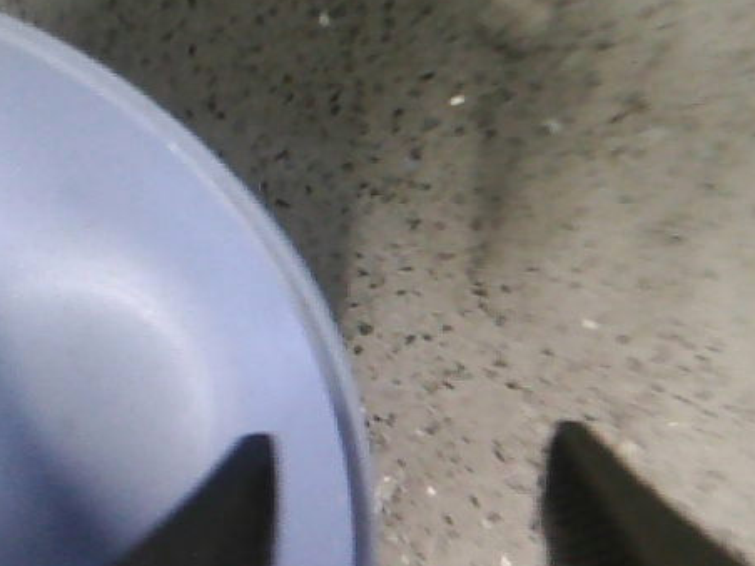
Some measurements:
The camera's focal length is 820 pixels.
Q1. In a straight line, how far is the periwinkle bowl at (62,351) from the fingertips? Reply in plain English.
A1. The gap between the jaw tips and the periwinkle bowl at (62,351) is about 9.4 cm.

